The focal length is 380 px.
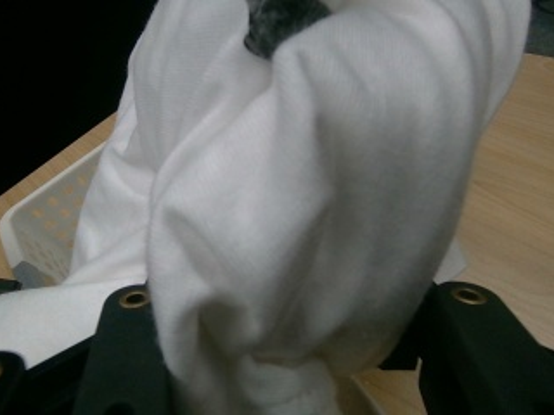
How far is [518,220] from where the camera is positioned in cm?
29.6

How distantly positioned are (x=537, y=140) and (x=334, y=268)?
0.356m

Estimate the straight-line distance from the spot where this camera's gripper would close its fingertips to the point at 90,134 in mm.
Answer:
453

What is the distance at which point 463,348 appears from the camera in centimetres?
6.4

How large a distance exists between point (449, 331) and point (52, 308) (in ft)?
0.343

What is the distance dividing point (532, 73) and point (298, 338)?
17.31 inches

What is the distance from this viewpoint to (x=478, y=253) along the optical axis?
285mm

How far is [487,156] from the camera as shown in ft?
1.110

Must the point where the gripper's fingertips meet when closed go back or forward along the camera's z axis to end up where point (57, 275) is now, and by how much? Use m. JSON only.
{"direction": "forward", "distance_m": 0.166}

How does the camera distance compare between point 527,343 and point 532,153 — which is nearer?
point 527,343

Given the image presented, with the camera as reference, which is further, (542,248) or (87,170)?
(87,170)

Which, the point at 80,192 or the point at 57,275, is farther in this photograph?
the point at 80,192

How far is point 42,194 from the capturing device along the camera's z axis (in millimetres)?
298

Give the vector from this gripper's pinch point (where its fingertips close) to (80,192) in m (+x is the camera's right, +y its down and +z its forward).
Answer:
(-0.175, -0.020, 0.209)

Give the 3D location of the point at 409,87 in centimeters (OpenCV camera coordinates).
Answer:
(1.9, -1.8, 5.7)

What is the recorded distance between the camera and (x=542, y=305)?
255 mm

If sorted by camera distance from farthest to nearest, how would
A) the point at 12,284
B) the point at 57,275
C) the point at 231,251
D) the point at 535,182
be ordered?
the point at 535,182
the point at 57,275
the point at 12,284
the point at 231,251

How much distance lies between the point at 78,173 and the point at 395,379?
0.953 ft

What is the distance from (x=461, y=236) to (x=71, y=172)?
319 millimetres

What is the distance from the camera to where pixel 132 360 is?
56 millimetres

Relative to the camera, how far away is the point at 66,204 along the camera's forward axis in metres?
0.319

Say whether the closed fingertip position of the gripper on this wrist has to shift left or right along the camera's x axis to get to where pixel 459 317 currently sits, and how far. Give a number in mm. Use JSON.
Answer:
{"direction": "right", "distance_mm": 33}

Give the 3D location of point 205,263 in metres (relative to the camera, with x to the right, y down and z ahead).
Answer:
(-0.011, 0.008, 0.055)

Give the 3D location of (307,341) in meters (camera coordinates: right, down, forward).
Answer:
(0.005, 0.023, 0.065)

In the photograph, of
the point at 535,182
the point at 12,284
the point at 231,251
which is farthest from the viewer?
the point at 535,182

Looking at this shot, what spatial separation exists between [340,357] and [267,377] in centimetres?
1.6

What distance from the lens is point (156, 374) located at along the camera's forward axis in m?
0.054
